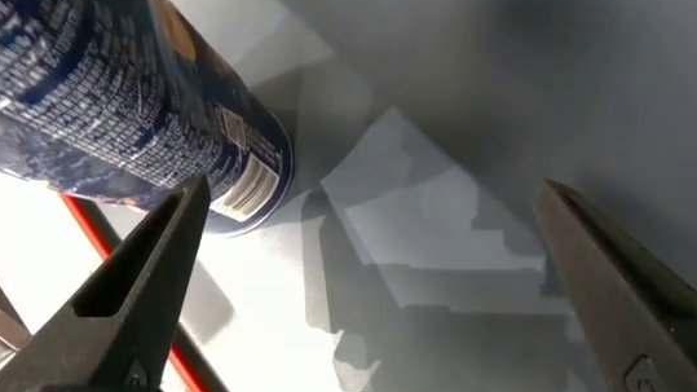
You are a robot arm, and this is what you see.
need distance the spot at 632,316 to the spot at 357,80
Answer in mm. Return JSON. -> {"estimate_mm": 160}
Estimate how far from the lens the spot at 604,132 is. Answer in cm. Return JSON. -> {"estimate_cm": 18.8}
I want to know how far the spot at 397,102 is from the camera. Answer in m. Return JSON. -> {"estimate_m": 0.205}
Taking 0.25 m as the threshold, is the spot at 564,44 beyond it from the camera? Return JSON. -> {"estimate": false}
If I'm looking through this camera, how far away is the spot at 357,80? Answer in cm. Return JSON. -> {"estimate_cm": 21.1}
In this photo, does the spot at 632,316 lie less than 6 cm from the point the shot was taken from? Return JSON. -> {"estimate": false}
